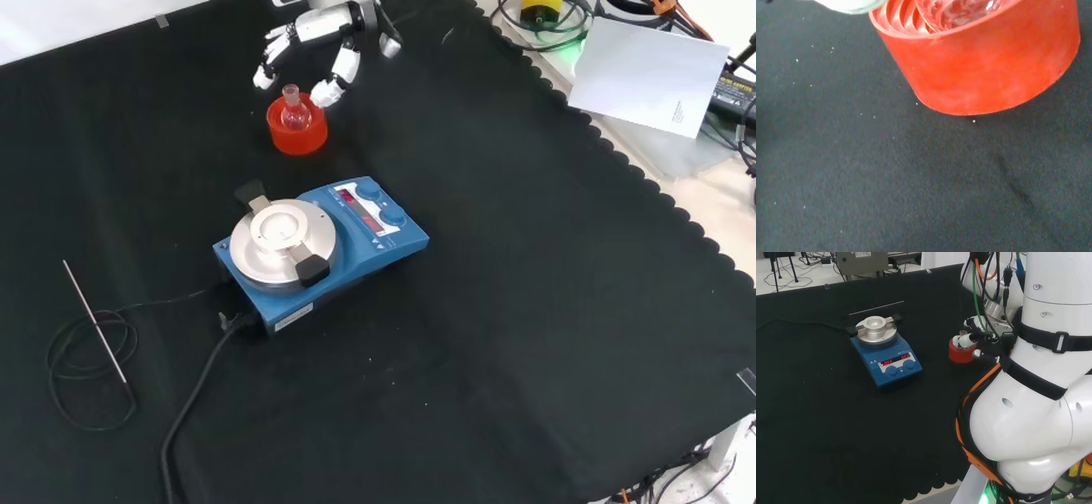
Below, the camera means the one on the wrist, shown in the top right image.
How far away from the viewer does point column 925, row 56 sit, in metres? 0.151 metres from the camera.
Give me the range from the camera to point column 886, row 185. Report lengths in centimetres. Roughly 17.3 centimetres.
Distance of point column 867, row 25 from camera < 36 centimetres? yes
